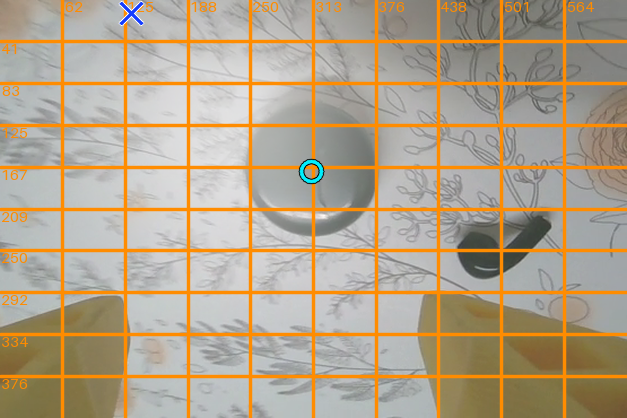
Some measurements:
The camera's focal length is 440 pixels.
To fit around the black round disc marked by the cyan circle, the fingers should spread 4.7 centimetres.
